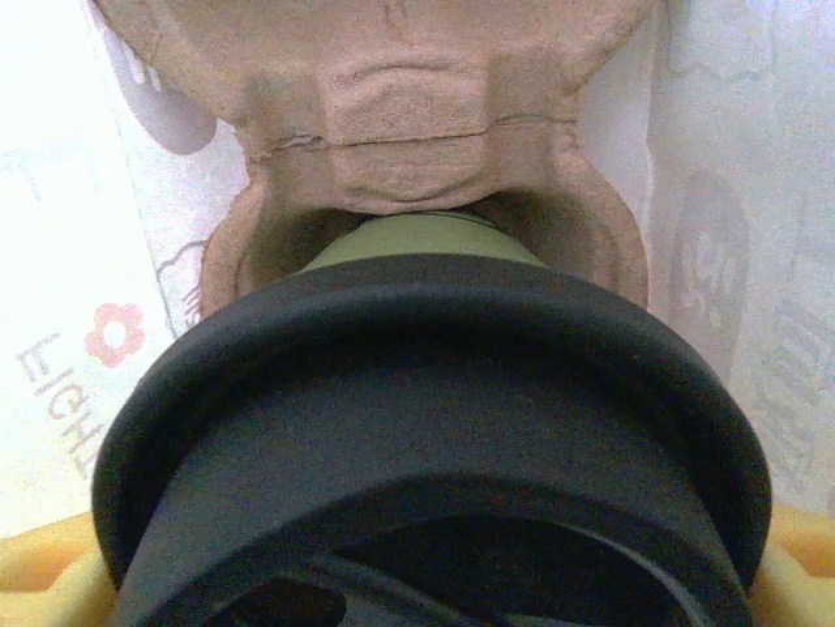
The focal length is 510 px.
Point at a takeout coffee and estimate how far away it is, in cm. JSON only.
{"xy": [431, 392], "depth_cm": 5.5}
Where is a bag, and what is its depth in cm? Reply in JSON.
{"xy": [52, 196], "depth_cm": 15.0}
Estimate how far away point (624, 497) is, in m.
0.050
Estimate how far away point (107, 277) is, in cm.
16.2
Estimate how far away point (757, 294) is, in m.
0.165
